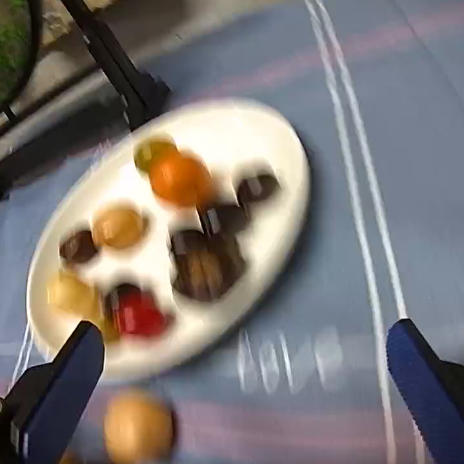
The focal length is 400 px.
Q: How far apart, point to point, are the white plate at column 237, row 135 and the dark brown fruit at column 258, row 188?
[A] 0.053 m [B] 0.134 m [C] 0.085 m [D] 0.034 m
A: [C]
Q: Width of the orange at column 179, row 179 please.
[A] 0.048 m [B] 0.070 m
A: [A]
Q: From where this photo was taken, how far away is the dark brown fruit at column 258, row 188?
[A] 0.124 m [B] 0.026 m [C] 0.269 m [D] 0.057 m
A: [C]
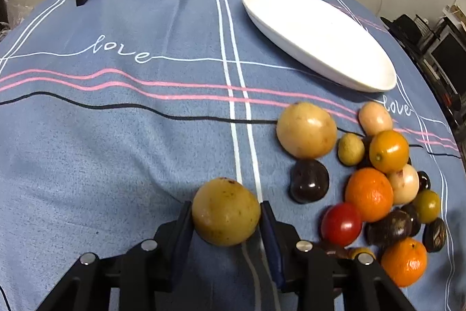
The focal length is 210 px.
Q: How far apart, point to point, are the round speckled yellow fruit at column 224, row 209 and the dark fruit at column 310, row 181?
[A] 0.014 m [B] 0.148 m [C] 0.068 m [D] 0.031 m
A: [C]
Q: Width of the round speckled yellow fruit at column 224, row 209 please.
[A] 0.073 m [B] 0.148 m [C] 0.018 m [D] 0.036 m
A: [D]
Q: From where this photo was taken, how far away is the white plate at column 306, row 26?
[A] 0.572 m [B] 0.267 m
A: [B]
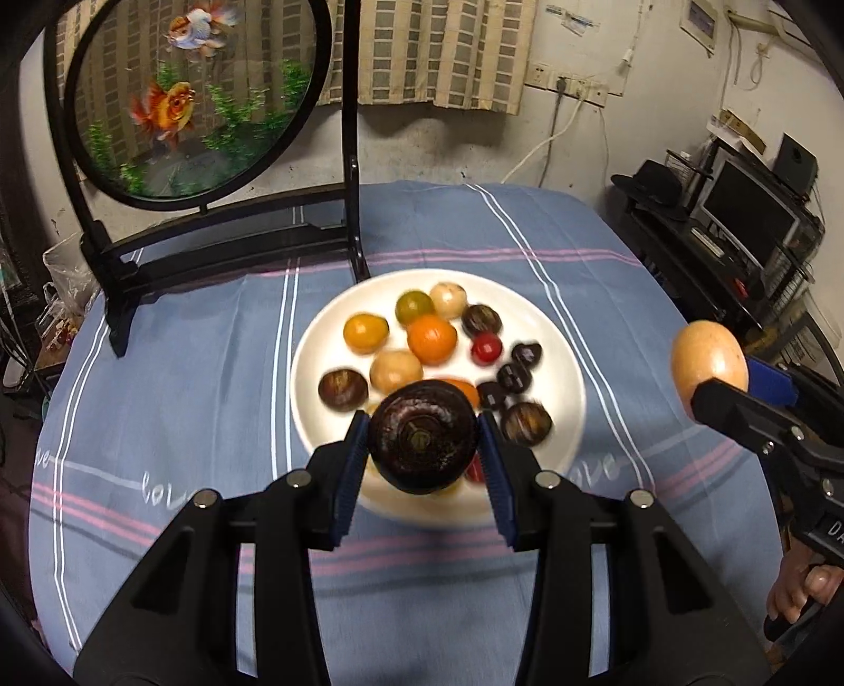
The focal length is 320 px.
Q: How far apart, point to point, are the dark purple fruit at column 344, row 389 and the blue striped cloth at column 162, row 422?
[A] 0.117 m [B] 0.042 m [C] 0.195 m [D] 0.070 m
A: [C]
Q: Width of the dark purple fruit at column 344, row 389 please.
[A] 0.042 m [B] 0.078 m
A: [A]
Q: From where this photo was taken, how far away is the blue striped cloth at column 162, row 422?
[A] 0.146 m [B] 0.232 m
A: [B]
